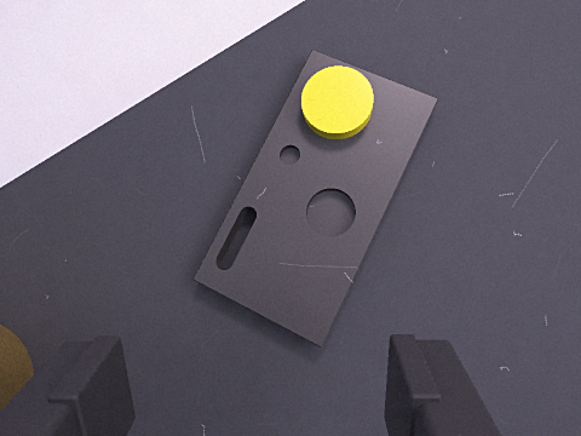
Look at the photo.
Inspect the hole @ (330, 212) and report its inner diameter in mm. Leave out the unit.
21

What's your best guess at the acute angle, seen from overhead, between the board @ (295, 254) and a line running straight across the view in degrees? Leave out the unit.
63

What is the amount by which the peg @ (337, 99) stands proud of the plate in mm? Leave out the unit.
7

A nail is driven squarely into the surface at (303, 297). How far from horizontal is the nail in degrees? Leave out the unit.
90

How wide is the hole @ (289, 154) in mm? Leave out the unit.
9

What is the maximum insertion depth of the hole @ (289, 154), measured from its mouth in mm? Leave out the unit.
4

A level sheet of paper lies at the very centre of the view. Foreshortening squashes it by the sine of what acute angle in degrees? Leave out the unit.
77

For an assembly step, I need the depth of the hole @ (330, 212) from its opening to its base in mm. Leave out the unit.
4

